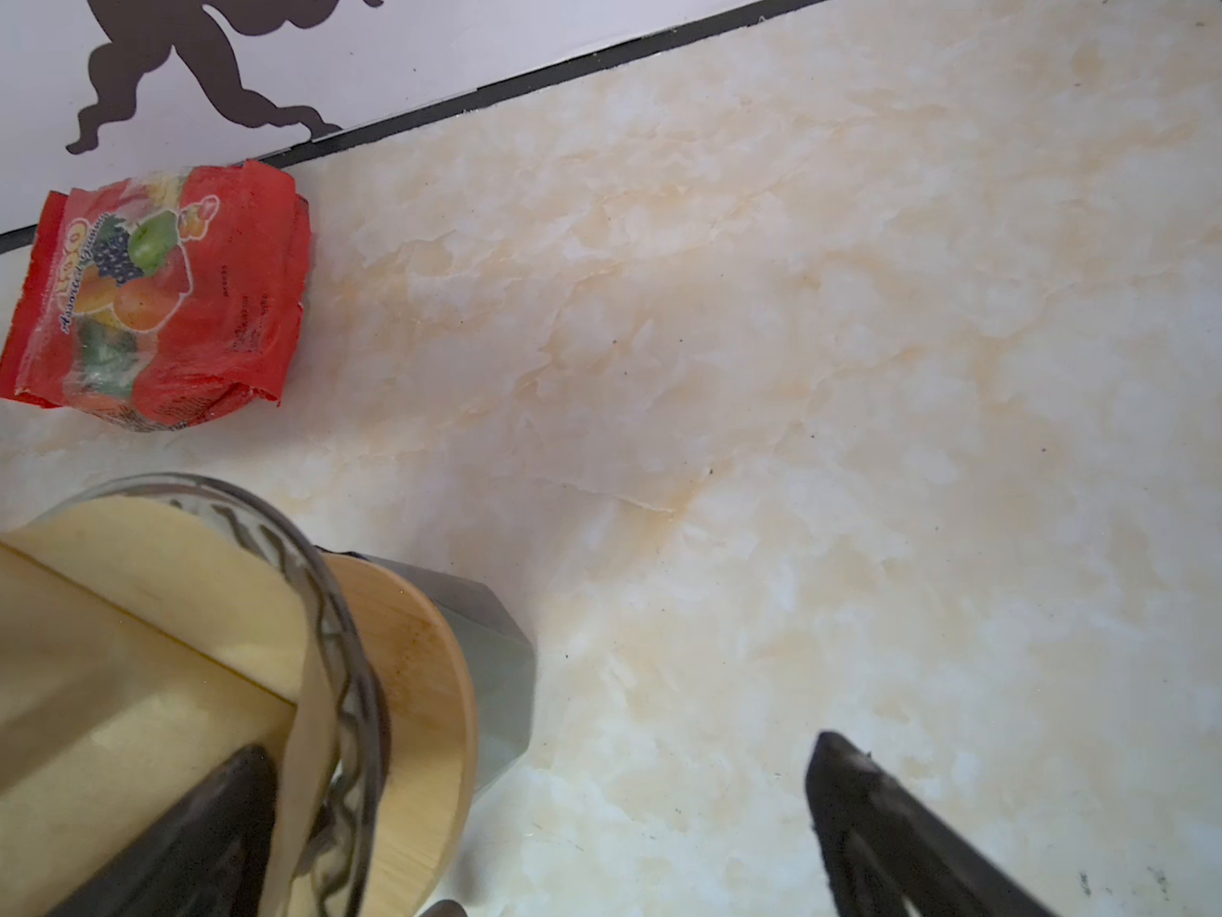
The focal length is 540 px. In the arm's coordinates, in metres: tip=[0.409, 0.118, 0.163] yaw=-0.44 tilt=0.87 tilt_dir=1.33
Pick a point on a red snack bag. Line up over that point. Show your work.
Red snack bag: pixel (157, 292)
Spot straight below the gripper: (612, 720)
Offset right in the picture ≈ -0.236 m
Offset up in the picture ≈ 0.207 m
Picture right, in the arm's axes = (cos(yaw), sin(yaw)) = (cos(-0.44), sin(-0.44)) = (0.905, -0.426)
Picture up, in the arm's axes = (-sin(yaw), cos(yaw)) = (0.426, 0.905)
Move = offset right · picture right + offset up · picture up = -0.236 · (0.905, -0.426) + 0.207 · (0.426, 0.905) = (-0.125, 0.288) m
Target = tip + move = (0.409, 0.118) + (-0.125, 0.288) = (0.284, 0.406) m
Length of the move = √((-0.125)² + 0.288²) = 0.314 m
Lined up before moving (within 0.02 m)? 0.314 ≥ 0.02, so no
